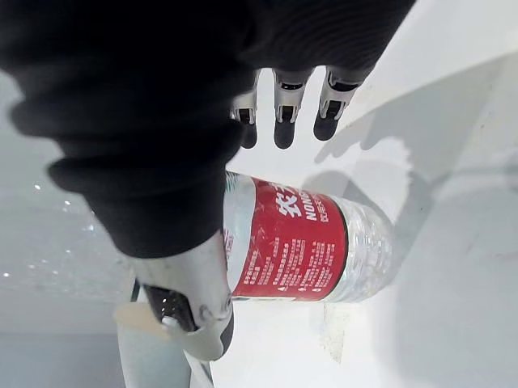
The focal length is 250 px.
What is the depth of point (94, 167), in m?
0.05
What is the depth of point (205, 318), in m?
0.07
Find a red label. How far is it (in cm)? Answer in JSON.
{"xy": [297, 250], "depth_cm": 10.1}
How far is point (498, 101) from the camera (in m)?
0.10
